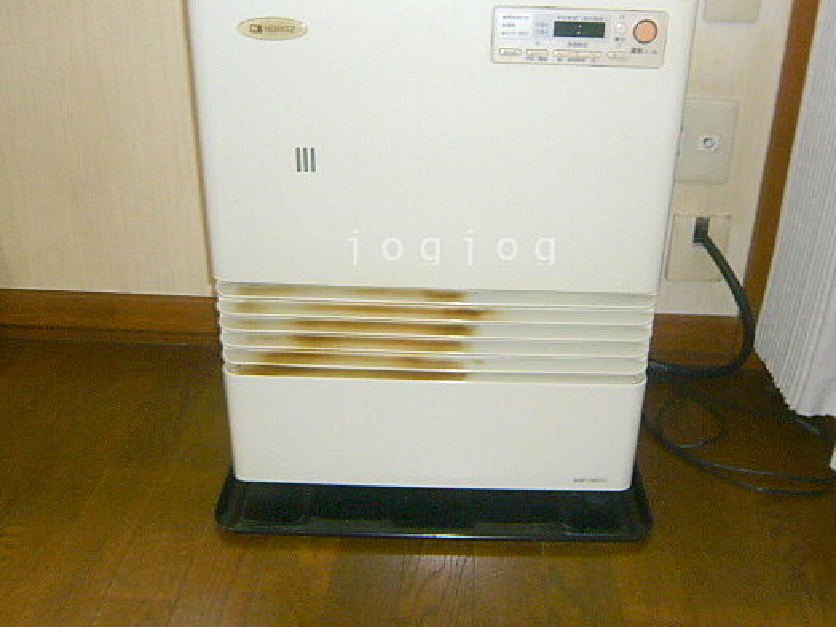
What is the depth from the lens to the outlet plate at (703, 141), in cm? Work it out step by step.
Edge pixels: (713, 99), (700, 184)
Actual size parallel to the image plane ≈ 11.9 cm
Size in pixels = √((713 − 700)² + (184 − 99)²) = 86 px
Focal length ≈ 830 px
Distance = focal length × actual size / size in pixels = 830 × 11.9 / 86 = 114.8 cm
